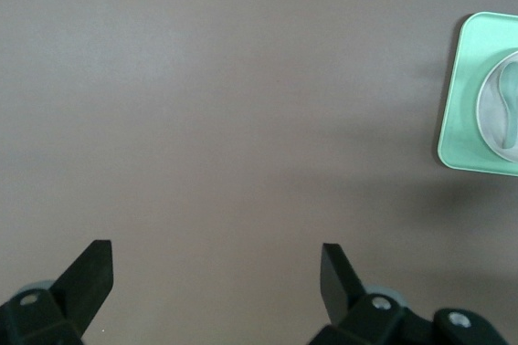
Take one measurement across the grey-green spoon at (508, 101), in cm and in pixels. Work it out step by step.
Actual size ~ 14.4 cm
Edges: (505, 148), (511, 62)
Size in the image = sqrt((511 - 505)**2 + (148 - 62)**2) = 86 px
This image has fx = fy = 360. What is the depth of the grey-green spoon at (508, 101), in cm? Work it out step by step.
Depth = focal length * actual size / size in the image = 360 * 14.4 / 86 = 60.3 cm
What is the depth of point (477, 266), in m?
0.638
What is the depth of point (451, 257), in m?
0.637
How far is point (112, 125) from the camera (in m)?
0.615
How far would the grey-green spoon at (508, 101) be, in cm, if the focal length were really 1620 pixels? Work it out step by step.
Depth = focal length * actual size / size in the image = 1620 * 14.4 / 86 = 271.3 cm
